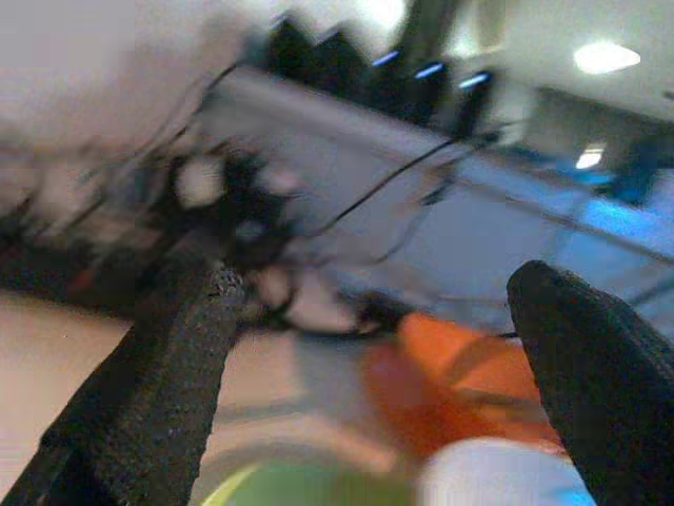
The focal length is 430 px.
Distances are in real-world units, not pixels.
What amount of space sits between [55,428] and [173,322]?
0.02 meters

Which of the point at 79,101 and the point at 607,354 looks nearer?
the point at 607,354

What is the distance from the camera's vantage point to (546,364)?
8.6 cm

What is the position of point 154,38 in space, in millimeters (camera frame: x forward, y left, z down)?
(492, 218, -252)

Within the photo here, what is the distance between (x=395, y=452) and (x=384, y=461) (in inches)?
0.58

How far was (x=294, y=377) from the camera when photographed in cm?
34.5

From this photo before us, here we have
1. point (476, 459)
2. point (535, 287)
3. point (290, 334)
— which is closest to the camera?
point (535, 287)

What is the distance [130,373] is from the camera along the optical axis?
6.2 centimetres

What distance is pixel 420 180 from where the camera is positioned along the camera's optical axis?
517 millimetres

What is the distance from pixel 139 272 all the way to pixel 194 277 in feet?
0.90

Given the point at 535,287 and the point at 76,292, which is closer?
the point at 535,287

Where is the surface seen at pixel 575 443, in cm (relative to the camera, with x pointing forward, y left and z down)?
(7.5, -4.2, 3.4)

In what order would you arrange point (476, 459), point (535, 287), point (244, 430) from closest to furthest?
point (535, 287)
point (476, 459)
point (244, 430)

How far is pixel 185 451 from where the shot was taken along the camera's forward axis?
0.07 meters

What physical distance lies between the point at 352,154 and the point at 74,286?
0.35 m

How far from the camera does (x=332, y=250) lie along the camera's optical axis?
56.4 centimetres

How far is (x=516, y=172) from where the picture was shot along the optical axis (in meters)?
0.47

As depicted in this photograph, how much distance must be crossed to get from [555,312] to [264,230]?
1.434 feet

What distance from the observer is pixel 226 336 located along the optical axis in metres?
0.09

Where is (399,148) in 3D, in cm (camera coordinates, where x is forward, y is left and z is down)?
(51.5, -7.1, -12.8)

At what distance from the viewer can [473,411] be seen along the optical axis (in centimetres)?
28.3

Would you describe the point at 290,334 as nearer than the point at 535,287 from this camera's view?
No

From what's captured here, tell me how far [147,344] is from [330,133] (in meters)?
0.52
